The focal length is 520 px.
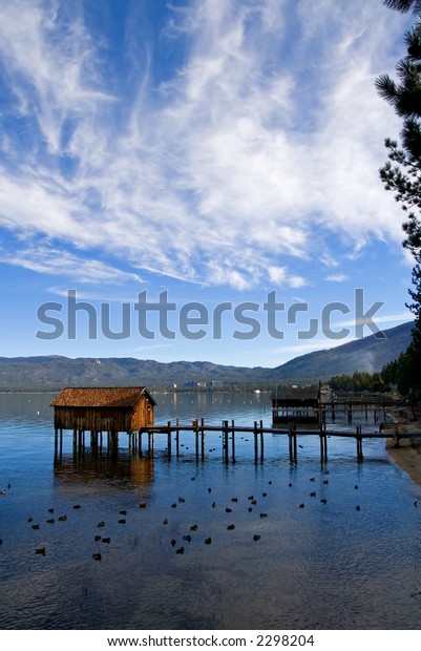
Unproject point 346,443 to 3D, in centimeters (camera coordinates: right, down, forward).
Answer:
(1822, 1577, 6881)

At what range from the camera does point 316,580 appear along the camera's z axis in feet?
71.3

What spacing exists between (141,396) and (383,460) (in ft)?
85.0

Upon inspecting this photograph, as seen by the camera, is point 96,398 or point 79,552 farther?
point 96,398

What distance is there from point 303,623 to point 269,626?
4.06 feet

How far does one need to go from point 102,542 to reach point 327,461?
31.1 m

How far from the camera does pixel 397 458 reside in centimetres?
5141

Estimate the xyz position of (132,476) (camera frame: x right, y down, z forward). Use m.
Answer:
(-6.88, 13.34, 45.62)

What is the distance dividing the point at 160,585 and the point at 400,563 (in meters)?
11.0

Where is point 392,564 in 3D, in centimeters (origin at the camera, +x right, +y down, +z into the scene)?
(826, 1086, 2344)

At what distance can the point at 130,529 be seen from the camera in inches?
1140

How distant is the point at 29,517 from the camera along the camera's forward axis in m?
32.1

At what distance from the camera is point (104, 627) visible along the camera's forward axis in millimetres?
17875

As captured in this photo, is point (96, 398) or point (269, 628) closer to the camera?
point (269, 628)

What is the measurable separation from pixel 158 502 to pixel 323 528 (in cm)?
1190

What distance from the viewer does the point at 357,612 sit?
18.8 meters

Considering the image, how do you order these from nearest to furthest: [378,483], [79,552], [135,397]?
1. [79,552]
2. [378,483]
3. [135,397]

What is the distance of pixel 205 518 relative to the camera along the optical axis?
31.2m

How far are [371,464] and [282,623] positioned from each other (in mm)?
34082

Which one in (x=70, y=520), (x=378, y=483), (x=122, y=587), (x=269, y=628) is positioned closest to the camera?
(x=269, y=628)

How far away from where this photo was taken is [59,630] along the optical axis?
1766 centimetres

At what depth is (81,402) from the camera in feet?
181

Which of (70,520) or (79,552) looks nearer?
(79,552)
